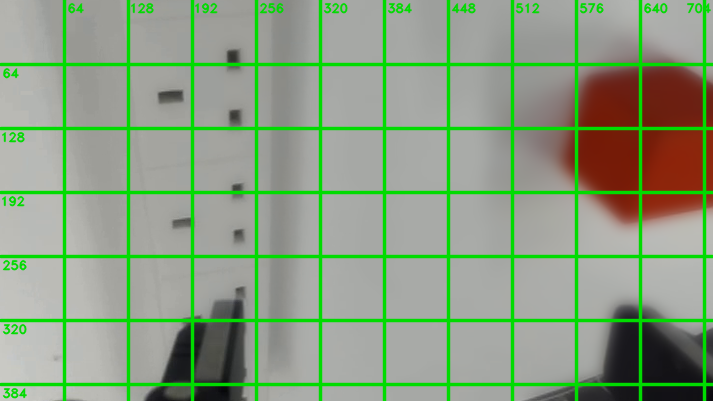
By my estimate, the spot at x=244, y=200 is 10.3 inches from the camera.
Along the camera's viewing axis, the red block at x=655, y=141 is 11.3 inches out.
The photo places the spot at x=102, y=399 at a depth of 13.1 inches.
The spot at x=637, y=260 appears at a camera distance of 16.2 inches.
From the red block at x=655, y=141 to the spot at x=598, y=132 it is 1.3 inches.
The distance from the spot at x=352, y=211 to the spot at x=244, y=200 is 2.8 inches.
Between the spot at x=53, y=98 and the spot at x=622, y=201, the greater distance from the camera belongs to the spot at x=622, y=201.
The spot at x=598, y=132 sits 12.5 inches from the camera.
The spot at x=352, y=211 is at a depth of 12.5 inches.
